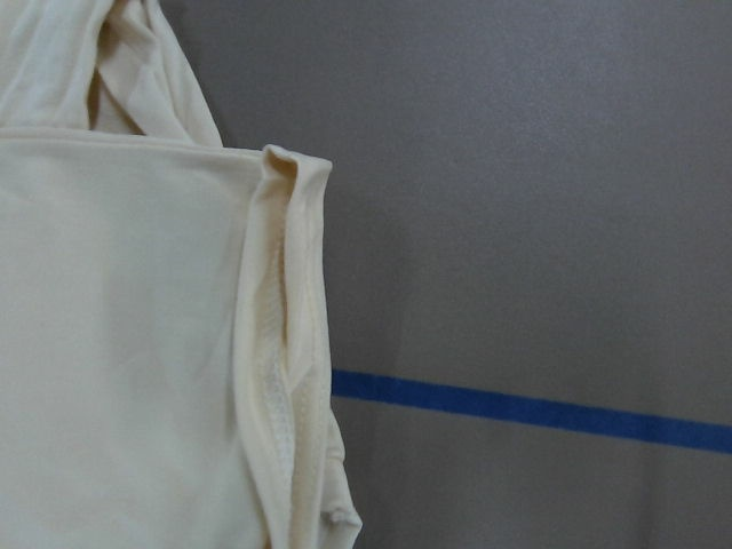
* **camera depth of the spot at x=344, y=80:** 8.2 in
* **depth to the spot at x=488, y=320:** 7.8 in
* **the spot at x=514, y=502 distance to camera:** 7.6 in
* **the spot at x=305, y=286 distance to camera:** 7.3 in
* **the spot at x=158, y=439 camera depth:** 7.3 in
